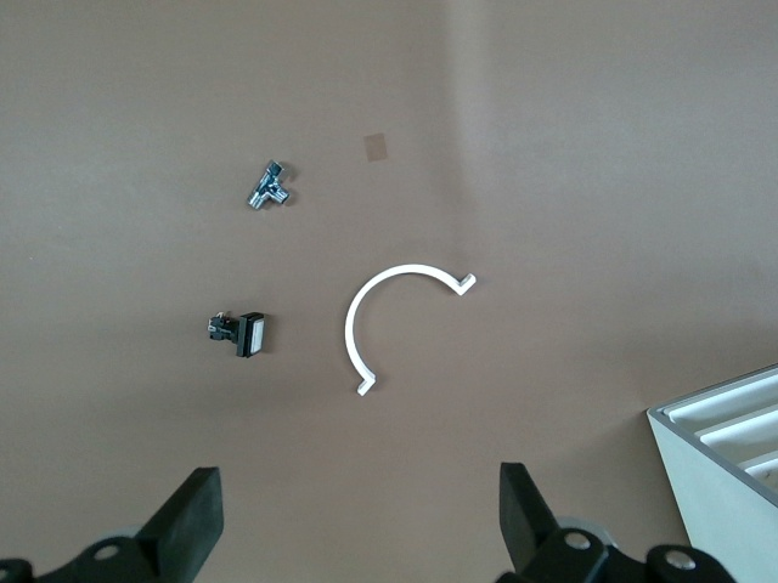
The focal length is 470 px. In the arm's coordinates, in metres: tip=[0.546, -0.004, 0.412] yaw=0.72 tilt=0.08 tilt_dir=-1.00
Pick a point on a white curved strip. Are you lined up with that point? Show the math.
White curved strip: at (460, 286)
Going straight down, the gripper lands at: (388, 290)
Offset right in the picture ~ 0.086 m
Offset up in the picture ~ 0.006 m
Picture right, in the arm's axes = (cos(yaw), sin(yaw)) = (cos(0.72), sin(0.72)) = (0.752, 0.659)
Picture up, in the arm's axes = (-sin(yaw), cos(yaw)) = (-0.659, 0.752)
Move = offset right * picture right + offset up * picture up = 0.086 * (0.752, 0.659) + 0.006 * (-0.659, 0.752) = (0.061, 0.061) m
New position = tip + move = (0.546, -0.004) + (0.061, 0.061) = (0.607, 0.057) m
Length of the move = sqrt(0.061**2 + 0.061**2) = 0.086 m
Lined up (within 0.02 m)? 0.086 >= 0.02, so no
